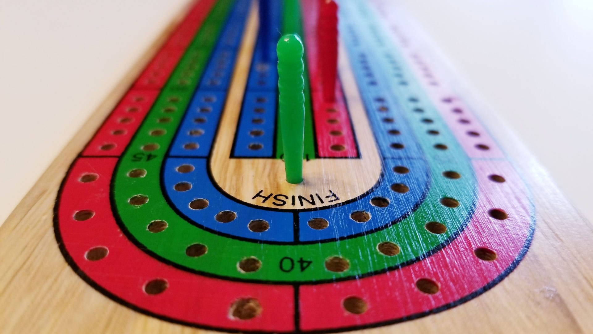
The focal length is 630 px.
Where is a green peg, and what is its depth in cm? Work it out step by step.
Location: (291, 104)
Opposite edges: (289, 34), (295, 182)
Size in the image = √((295 - 289)² + (182 - 34)²) = 148 px
Actual size ≈ 3.1 cm
Distance = focal length · actual size / size in the image = 630 · 3.1 / 148 = 13.2 cm
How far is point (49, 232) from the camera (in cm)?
13.2
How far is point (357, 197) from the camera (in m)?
0.142
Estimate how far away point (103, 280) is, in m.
0.122
